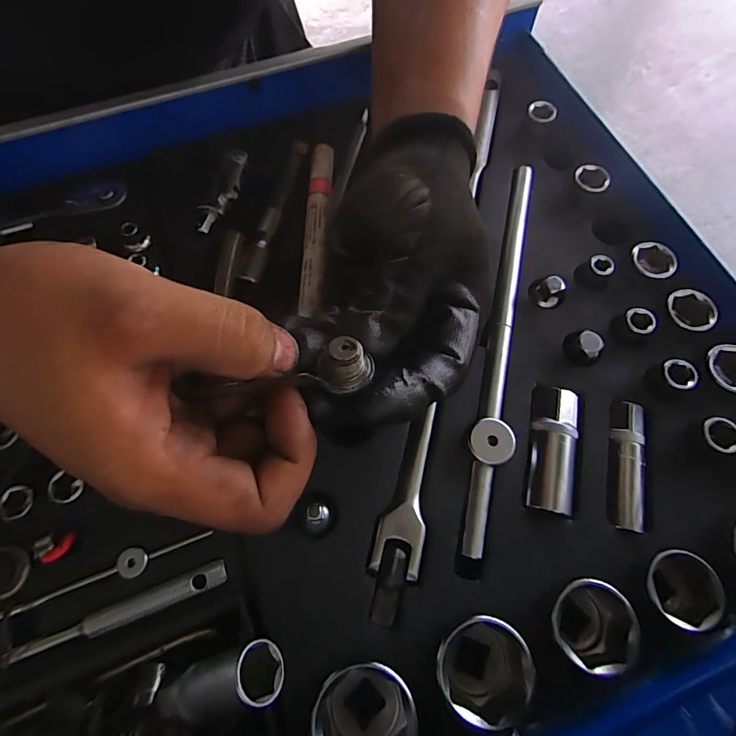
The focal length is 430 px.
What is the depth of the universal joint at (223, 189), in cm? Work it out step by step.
Edge pixels: (243, 150), (203, 234)
True size ≈ 6.1 cm
Size in pixels = √((243 - 203)² + (234 - 150)²) = 93 px
Depth = focal length · true size / size in pixels = 430 · 6.1 / 93 = 28.2 cm
